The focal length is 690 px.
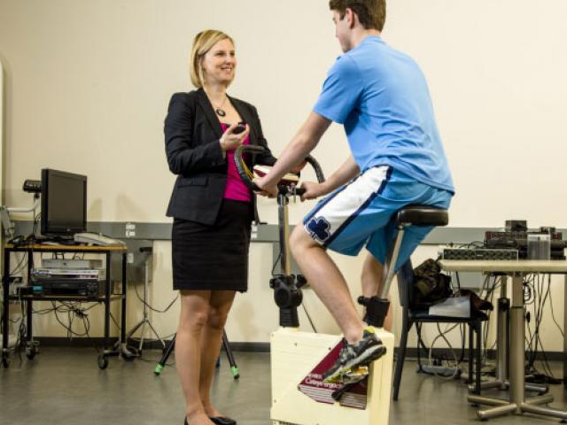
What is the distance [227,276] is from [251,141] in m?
0.54

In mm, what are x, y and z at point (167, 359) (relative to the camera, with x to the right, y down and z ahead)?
(-738, 943, 4455)

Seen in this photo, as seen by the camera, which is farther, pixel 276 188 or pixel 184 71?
pixel 184 71

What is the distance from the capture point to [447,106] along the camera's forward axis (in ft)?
15.9

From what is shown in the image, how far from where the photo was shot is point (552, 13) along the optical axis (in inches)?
190

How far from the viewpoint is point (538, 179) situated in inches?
189

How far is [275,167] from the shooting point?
82.5 inches

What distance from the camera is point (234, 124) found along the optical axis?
94.9 inches

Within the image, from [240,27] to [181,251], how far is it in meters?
2.90

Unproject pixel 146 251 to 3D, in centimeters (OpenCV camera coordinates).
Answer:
(-93, 26, 474)

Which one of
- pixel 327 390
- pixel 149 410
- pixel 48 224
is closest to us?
pixel 327 390

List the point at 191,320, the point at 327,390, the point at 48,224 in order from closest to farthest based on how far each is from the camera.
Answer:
1. the point at 327,390
2. the point at 191,320
3. the point at 48,224

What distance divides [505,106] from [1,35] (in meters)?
3.70

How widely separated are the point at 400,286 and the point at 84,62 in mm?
2931

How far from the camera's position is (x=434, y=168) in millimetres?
1956

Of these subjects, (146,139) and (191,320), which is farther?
(146,139)

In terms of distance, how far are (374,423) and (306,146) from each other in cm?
81

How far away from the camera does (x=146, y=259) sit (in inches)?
188

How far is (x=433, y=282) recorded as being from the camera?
3.65m

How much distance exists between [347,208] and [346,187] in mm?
69

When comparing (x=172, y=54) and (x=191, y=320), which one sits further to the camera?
(x=172, y=54)

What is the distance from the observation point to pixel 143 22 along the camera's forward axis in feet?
16.7

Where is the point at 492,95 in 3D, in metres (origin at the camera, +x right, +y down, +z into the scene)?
(1.47, -0.83, 4.84)
